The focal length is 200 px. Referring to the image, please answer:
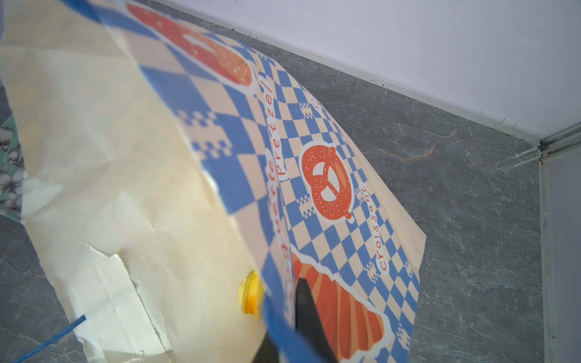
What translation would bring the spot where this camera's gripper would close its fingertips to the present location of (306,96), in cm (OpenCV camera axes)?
(1.2, -11.3, 8.1)

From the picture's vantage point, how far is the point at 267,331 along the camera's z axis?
0.06 metres

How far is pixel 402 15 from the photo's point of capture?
1.249ft

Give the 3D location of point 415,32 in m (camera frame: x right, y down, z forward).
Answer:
(0.235, -0.257, 0.396)

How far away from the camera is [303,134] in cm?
15.4

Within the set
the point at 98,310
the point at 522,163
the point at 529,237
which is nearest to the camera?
the point at 98,310

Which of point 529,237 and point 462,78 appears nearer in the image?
point 529,237

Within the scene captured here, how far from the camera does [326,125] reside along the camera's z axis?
0.18 meters

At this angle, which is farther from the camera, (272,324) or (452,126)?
(452,126)

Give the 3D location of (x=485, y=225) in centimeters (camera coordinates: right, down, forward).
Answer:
(35.5, 8.9, 37.8)

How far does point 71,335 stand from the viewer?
0.29 meters

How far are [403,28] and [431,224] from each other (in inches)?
13.94

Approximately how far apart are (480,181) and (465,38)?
0.840 ft

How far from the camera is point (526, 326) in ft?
1.07

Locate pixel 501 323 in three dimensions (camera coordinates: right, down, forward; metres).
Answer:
(0.333, 0.225, 0.327)

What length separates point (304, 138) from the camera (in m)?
0.15

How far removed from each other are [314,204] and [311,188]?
1.0 cm

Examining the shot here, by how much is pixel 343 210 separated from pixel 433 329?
32.1 cm

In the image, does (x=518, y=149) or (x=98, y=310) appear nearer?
(x=98, y=310)

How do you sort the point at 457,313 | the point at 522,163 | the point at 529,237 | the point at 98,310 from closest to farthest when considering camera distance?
the point at 98,310, the point at 457,313, the point at 529,237, the point at 522,163

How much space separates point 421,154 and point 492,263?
8.35 inches

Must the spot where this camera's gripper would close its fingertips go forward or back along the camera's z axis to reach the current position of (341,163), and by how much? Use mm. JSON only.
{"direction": "forward", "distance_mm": 77}

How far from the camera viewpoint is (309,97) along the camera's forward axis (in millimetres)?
177

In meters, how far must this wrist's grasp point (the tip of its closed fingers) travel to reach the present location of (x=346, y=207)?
0.08

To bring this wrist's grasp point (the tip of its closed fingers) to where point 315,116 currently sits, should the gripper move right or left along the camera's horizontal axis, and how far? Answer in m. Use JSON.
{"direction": "right", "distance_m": 0.019}

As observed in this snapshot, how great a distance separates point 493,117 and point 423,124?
18.7cm

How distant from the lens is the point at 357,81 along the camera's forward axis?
471mm
